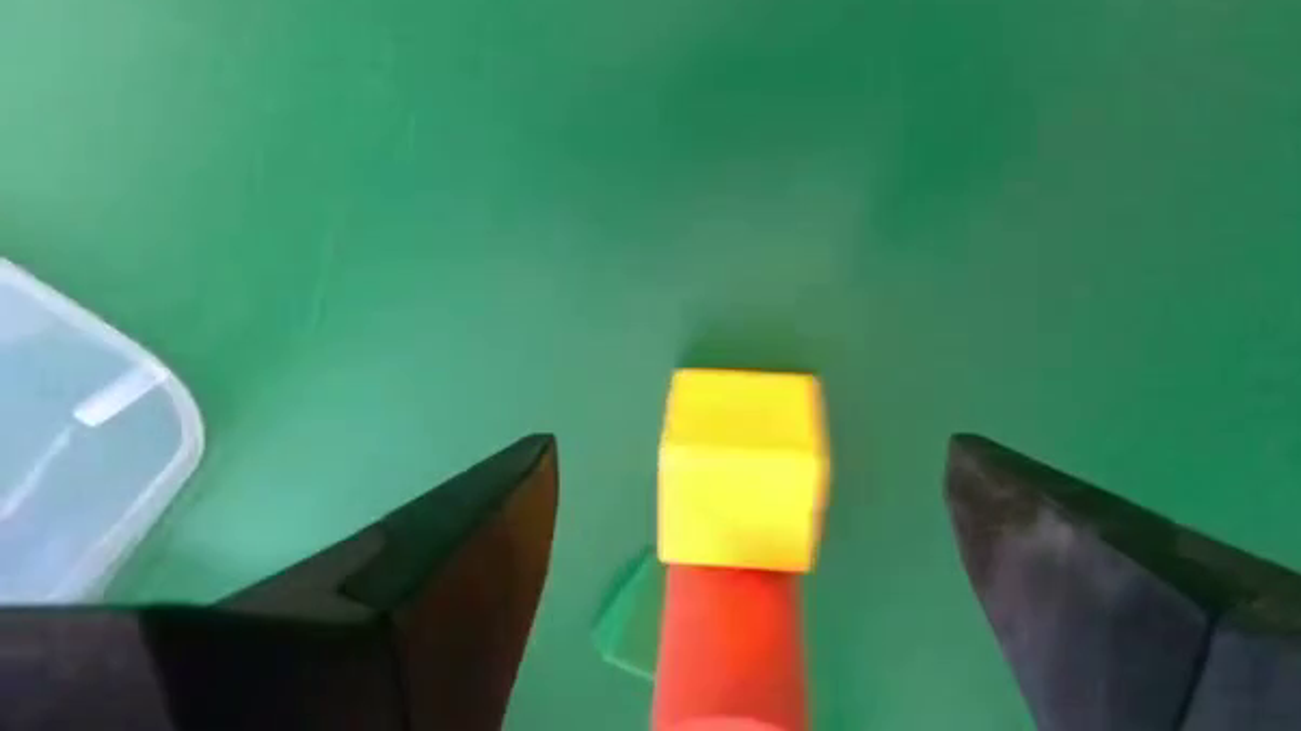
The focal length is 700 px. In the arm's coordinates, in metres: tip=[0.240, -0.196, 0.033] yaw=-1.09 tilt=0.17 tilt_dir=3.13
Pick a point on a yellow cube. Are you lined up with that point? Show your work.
Yellow cube: at (742, 468)
Where the gripper would land: (761, 346)
Offset right in the picture: about -0.003 m
Offset up in the picture: about -0.008 m
Picture right, in the arm's axes = (cos(yaw), sin(yaw)) = (cos(-1.09), sin(-1.09)) = (0.462, -0.887)
Picture up, in the arm's axes = (-sin(yaw), cos(yaw)) = (0.887, 0.462)
Move = offset right * picture right + offset up * picture up = -0.003 * (0.462, -0.887) + (-0.008) * (0.887, 0.462) = (-0.008, -0.001) m
New position = tip + move = (0.240, -0.196) + (-0.008, -0.001) = (0.232, -0.197) m
Length of the move = sqrt((-0.008)^2 + (-0.001)^2) = 0.008 m
Lined up (within 0.02 m)? 0.008 < 0.02, so yes
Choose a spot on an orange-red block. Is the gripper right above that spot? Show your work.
Orange-red block: at (731, 649)
Where the gripper would land: (761, 346)
Offset right in the picture: about -0.003 m
Offset up in the picture: about -0.031 m
Picture right, in the arm's axes = (cos(yaw), sin(yaw)) = (cos(-1.09), sin(-1.09)) = (0.462, -0.887)
Picture up, in the arm's axes = (-sin(yaw), cos(yaw)) = (0.887, 0.462)
Move = offset right * picture right + offset up * picture up = -0.003 * (0.462, -0.887) + (-0.031) * (0.887, 0.462) = (-0.029, -0.012) m
New position = tip + move = (0.240, -0.196) + (-0.029, -0.012) = (0.211, -0.208) m
Length of the move = sqrt((-0.029)^2 + (-0.012)^2) = 0.031 m
Lined up (within 0.02 m)? 0.031 >= 0.02, so no
